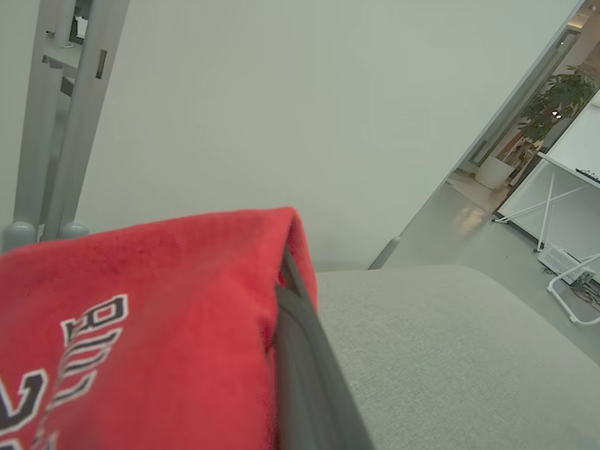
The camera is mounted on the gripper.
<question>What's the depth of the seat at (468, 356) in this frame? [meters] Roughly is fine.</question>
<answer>Its depth is about 0.50 m.</answer>
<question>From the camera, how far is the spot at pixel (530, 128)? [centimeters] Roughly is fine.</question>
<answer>It's 358 cm away.</answer>
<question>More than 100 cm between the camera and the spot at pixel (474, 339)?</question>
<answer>No.</answer>
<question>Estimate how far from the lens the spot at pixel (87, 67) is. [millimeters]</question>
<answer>Depth: 384 mm.</answer>
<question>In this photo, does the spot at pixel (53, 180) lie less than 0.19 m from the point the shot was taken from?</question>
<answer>No.</answer>
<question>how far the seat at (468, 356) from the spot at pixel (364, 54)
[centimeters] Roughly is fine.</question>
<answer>I get 49 cm.</answer>
